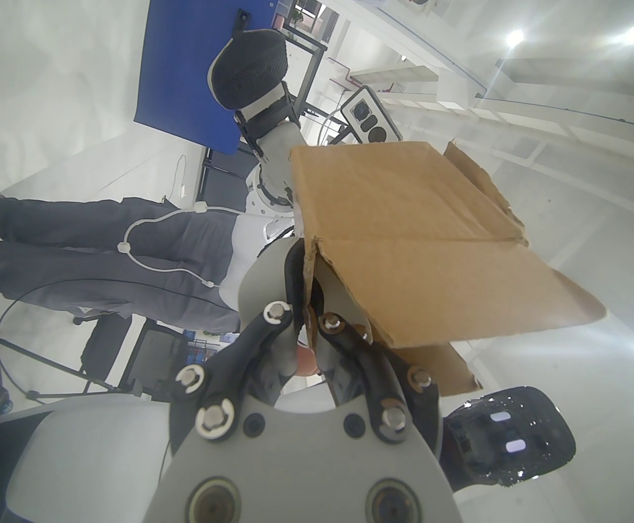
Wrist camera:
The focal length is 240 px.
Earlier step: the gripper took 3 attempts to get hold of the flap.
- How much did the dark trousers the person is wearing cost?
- I can't tell the price of the trousers from a photo.
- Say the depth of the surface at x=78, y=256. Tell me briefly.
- About 68.7 centimeters from the camera.
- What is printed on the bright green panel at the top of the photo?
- The panel is blue, not green.
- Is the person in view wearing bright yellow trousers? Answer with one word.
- No
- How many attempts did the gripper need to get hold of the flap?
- The gripper needed 3 attempts to get hold of the flap.
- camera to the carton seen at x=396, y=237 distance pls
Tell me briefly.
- Its depth is about 9.2 centimeters.
